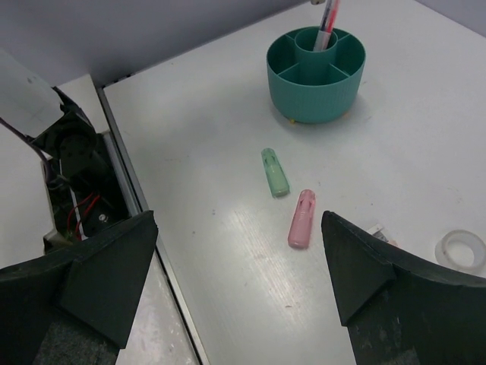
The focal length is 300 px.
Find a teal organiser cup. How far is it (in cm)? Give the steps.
Location: (306, 70)
Edge pixels: (267, 71), (360, 78)
Apparent size = sqrt((360 - 267)**2 + (78 - 71)**2) = 93 px
True size ~ 13.5 cm
Distance from the camera = focal length * true size / apparent size = 300 * 13.5 / 93 = 43.5 cm
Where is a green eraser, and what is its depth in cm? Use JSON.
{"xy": [276, 176], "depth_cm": 44.0}
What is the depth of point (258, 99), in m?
0.548
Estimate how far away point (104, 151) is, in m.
0.512
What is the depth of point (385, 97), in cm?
51.4
